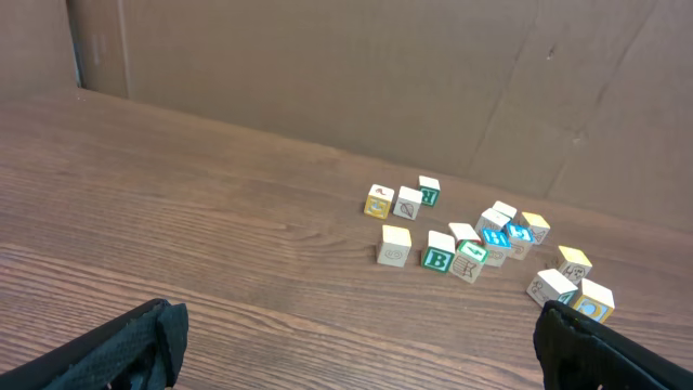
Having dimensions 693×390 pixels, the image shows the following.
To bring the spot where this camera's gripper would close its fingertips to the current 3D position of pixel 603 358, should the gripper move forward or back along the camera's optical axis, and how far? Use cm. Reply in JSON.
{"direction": "back", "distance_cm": 3.2}

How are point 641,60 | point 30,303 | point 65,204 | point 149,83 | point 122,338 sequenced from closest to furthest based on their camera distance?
1. point 122,338
2. point 30,303
3. point 65,204
4. point 641,60
5. point 149,83

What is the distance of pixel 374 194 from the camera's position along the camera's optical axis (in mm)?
450

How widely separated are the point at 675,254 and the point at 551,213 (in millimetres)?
189

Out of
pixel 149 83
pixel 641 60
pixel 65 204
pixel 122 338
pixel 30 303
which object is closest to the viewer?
pixel 122 338

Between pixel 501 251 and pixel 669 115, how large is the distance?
393mm

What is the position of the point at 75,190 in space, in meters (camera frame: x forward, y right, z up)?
(0.381, -0.299, 0.007)

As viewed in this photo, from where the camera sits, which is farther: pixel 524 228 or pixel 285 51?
pixel 285 51

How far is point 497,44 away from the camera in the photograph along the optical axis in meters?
0.526

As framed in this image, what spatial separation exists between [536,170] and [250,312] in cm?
53.6

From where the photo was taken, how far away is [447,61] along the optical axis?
1.798 ft

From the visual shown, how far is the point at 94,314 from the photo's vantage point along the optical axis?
26.2 centimetres

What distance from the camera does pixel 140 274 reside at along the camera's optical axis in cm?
30.3

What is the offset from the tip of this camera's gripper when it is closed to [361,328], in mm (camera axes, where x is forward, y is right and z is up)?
(207, 12, -80)

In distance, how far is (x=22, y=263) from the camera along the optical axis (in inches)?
11.31

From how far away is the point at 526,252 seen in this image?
43.6cm

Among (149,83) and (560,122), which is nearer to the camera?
(560,122)

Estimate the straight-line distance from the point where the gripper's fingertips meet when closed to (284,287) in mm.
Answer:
242

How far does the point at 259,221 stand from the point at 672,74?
0.623 m

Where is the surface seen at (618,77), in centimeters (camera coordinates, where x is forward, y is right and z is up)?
(52.2, 40.6, 17.8)

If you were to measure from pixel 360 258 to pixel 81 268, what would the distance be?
0.255 metres

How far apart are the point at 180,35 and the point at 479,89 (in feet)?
1.693

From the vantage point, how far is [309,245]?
0.384 m

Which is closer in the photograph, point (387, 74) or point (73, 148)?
point (73, 148)

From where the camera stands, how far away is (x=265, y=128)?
66.0 cm

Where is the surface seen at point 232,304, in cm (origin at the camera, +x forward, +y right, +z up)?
(29.6, -9.8, -9.2)

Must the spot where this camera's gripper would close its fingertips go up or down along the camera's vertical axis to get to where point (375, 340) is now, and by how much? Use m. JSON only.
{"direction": "down", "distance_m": 0.087}
